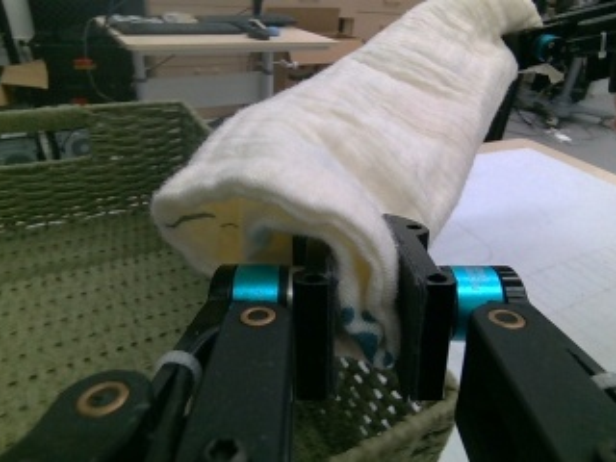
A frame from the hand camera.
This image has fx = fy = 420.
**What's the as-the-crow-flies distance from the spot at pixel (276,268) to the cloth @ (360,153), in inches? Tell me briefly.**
approx 3.3 in

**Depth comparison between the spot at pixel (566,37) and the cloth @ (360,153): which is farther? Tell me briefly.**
I think the spot at pixel (566,37).

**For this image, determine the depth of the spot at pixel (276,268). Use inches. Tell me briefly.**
About 3.4 in from the camera.

